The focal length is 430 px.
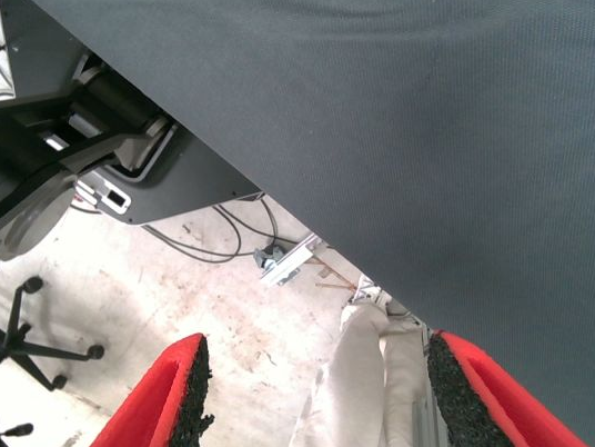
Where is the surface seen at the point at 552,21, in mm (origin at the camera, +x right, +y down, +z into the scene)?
(87, -69, 152)

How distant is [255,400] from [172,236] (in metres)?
0.97

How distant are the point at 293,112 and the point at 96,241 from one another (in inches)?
64.52

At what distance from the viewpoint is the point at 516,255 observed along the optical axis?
201 millimetres

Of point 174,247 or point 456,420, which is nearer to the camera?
point 456,420

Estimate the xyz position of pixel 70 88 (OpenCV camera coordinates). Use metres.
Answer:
(-0.389, -0.231, 0.723)

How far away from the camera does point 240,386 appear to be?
1964 millimetres

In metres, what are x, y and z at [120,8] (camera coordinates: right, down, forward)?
(-0.072, -0.087, 0.174)

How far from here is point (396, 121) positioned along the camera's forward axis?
0.18m

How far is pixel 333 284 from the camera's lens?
150.6cm

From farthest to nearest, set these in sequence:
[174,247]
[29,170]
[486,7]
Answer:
[174,247], [29,170], [486,7]

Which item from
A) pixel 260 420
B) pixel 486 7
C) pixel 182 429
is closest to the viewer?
pixel 182 429

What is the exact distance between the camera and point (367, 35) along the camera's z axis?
6.49 inches

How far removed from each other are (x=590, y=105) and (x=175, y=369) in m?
0.17

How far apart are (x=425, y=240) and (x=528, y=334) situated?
0.258ft

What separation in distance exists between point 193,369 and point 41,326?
233.9 centimetres

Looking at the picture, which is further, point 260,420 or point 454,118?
point 260,420

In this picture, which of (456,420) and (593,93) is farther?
(593,93)

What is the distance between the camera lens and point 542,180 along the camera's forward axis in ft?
0.59

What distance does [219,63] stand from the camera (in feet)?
0.59

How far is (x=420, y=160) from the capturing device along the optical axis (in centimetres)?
18.6

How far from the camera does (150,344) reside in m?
1.92

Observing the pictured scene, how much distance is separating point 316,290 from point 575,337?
1.33m
